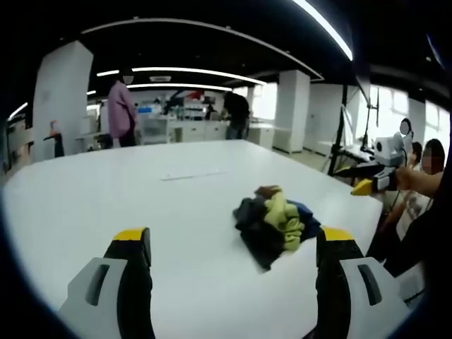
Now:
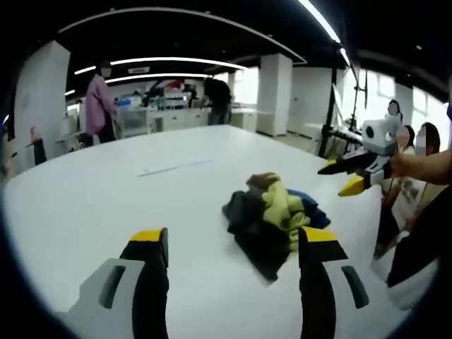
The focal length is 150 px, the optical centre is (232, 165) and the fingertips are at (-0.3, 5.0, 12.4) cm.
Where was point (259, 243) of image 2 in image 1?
[260, 241]
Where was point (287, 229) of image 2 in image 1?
[284, 230]
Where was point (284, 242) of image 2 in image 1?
[281, 241]
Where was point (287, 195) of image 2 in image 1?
[285, 203]
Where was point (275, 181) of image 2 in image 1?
[277, 192]
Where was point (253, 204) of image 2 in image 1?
[257, 208]
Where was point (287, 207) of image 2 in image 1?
[283, 213]
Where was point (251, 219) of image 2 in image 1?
[255, 220]
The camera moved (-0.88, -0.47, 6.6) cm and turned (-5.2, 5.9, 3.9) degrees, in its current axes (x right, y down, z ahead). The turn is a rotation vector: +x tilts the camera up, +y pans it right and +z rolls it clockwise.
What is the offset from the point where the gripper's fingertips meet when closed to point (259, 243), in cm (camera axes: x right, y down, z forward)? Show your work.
Match in image 1: (260, 241)
Lens distortion: large, but it mostly cancels out here
Without the rotation = (260, 241) rotated by (5.2, -5.9, -3.9) degrees = (248, 222)
Parallax in y = 222 − 243 = -21 px
Pixels from centre = 222 − 165 = 57 px
Depth = (focal length × move down − pixels from centre × move ahead) / parallax = (150 × (-0.47) − 57 × 6.6) / (-21) = (-70.5 − 376.2) / (-21) = -446.7 / (-21) = 21.3 cm
Right of the camera ≈ 4.3 cm
Down from the camera ≈ 12.3 cm
From the fingertips = (right, down, depth) − fingertips = (4.3, 12.3, 21.3) − (-0.3, 5.0, 12.4) = (4.6, 7.3, 8.9) cm
Is that point where the fingertips would close? no
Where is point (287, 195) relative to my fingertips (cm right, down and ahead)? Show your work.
Match in image 1: (285, 203)
Lens distortion: too large to triangulate
Estimated depth ≈ 23.6 cm
Right of the camera ≈ 9.1 cm
Down from the camera ≈ 4.9 cm
From the fingertips = (right, down, depth) − fingertips = (9.1, 4.9, 23.6) − (-0.3, 5.0, 12.4) = (9.4, -0.1, 11.2) cm
Is that point where the fingertips would close? no
